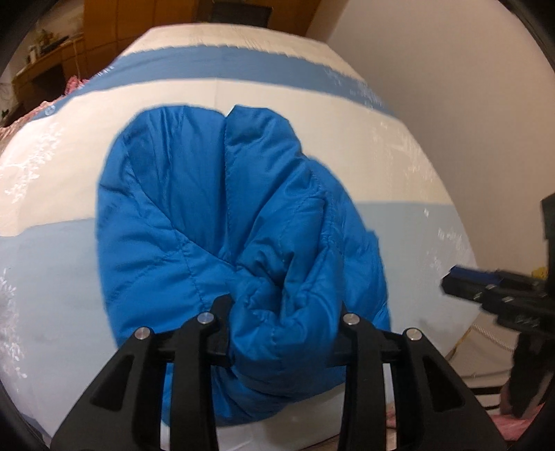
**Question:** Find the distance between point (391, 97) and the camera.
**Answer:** approx. 0.739 m

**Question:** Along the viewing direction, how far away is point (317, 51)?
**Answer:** approx. 0.744 m

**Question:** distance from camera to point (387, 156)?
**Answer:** approx. 0.441 m

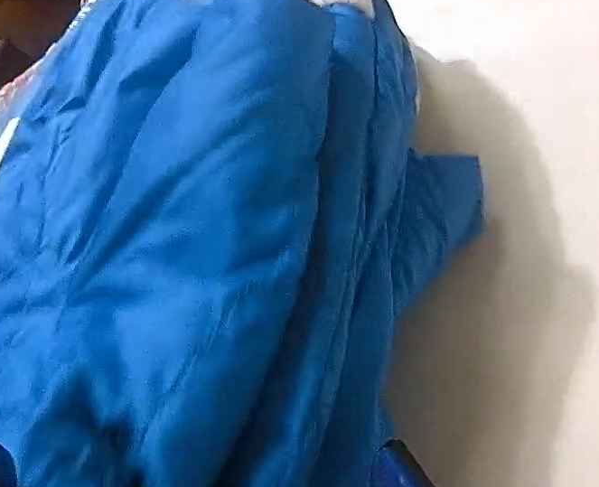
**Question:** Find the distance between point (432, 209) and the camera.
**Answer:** approx. 0.181 m

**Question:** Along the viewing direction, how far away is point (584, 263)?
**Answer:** approx. 0.170 m

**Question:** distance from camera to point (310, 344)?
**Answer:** approx. 0.129 m

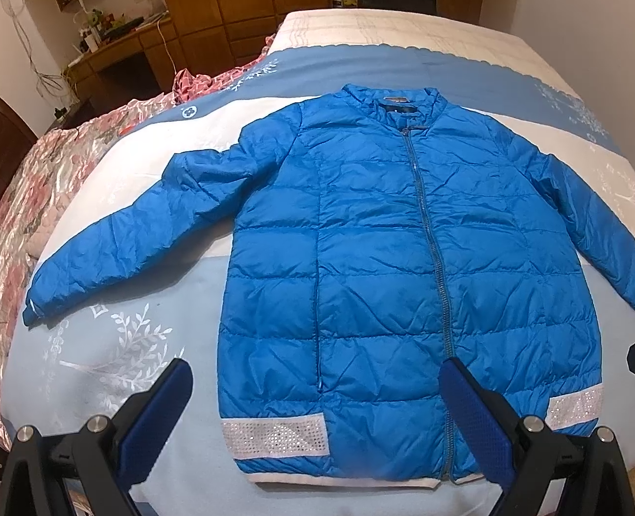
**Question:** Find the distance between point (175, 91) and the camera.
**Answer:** approx. 1.051 m

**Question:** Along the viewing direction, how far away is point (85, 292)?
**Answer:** approx. 0.321 m

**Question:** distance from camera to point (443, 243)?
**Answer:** approx. 0.303 m

